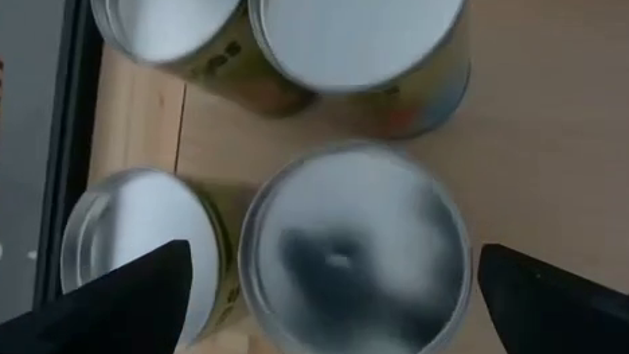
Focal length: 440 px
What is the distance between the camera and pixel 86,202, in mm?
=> It's 160mm away.
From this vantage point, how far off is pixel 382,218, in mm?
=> Estimated at 124mm.
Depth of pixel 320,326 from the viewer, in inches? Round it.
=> Roughly 5in from the viewpoint.
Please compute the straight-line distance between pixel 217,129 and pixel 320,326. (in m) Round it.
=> ~0.16m
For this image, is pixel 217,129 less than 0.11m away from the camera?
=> no
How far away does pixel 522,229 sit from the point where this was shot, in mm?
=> The depth is 199mm.
